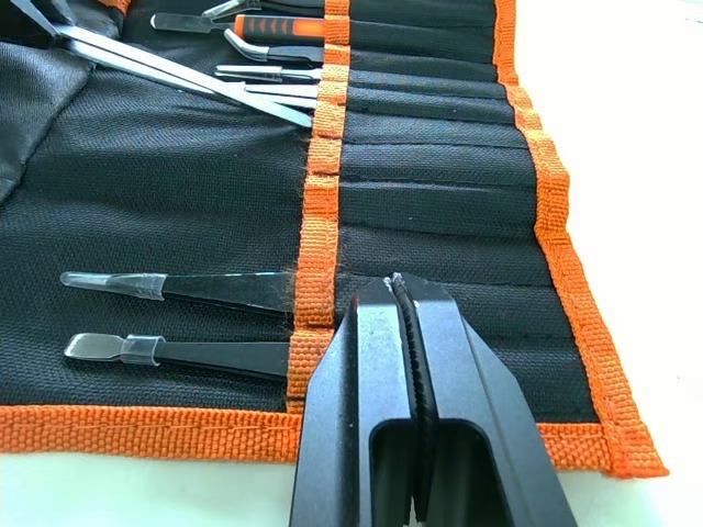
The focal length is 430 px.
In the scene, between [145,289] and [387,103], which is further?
[387,103]

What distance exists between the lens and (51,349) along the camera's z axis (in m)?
0.09

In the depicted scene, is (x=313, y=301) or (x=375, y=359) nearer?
(x=375, y=359)

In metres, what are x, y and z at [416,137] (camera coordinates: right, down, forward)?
(0.020, -0.039, 0.135)

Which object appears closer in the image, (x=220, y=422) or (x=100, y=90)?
(x=220, y=422)

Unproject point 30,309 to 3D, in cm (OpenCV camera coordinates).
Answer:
(-7.3, 1.1, 9.6)

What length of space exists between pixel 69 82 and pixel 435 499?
0.15 m

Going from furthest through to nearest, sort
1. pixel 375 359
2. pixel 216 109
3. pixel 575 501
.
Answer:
pixel 216 109, pixel 575 501, pixel 375 359

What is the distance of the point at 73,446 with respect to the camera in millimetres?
84

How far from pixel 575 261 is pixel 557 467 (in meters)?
0.05

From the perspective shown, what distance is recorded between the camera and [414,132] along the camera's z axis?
138mm

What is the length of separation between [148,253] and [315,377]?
0.209ft

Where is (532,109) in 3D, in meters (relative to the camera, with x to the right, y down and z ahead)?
(0.066, -0.055, 0.155)

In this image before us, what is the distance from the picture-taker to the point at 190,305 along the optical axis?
10.2 centimetres

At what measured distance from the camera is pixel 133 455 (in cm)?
8.5

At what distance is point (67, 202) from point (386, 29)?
133 millimetres

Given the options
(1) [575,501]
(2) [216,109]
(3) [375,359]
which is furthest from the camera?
(2) [216,109]

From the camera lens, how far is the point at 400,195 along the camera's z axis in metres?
0.12

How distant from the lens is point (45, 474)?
0.08 meters

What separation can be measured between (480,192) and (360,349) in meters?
0.07

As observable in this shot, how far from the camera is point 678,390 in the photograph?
0.10 metres

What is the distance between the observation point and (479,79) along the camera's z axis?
171mm

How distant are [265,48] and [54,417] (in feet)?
0.45
